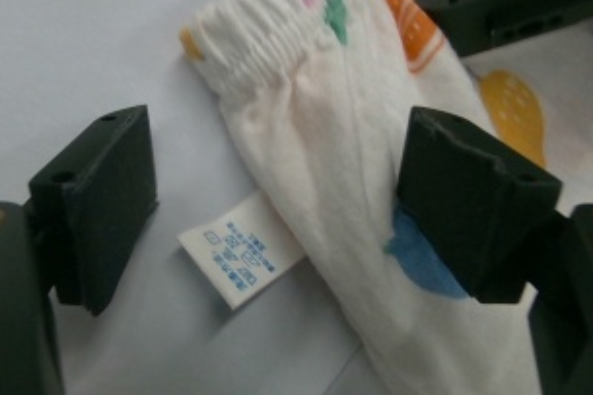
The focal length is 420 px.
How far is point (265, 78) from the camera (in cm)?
9.6
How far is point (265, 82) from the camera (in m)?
0.096
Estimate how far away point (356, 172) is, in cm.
8.8
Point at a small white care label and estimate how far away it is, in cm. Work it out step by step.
Location: (242, 261)
Opposite edges: (220, 216), (267, 284)
Span in pixels = sqrt((267 - 220)^2 + (284 - 216)^2) = 83 px
Actual span ≈ 2.1 cm
Distance from the camera = focal length * actual span / span in pixels = 420 * 2.1 / 83 = 10.6 cm
